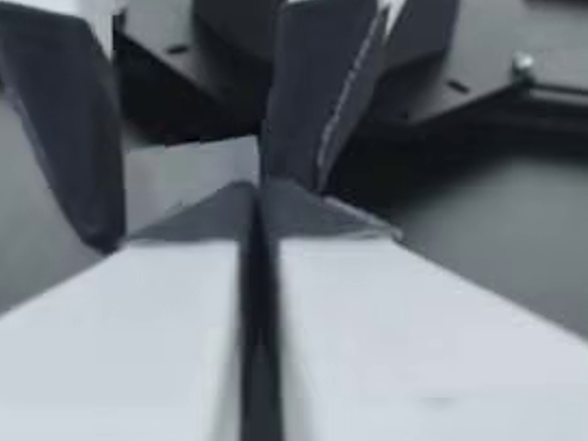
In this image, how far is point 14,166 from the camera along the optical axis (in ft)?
1.876

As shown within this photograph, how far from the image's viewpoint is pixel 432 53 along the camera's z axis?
0.630 metres

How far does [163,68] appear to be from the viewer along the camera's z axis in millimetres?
610

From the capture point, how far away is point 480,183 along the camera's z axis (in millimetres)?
599

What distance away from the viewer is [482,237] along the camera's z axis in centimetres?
56.7

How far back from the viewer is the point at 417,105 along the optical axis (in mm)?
600

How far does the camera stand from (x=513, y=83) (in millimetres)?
622
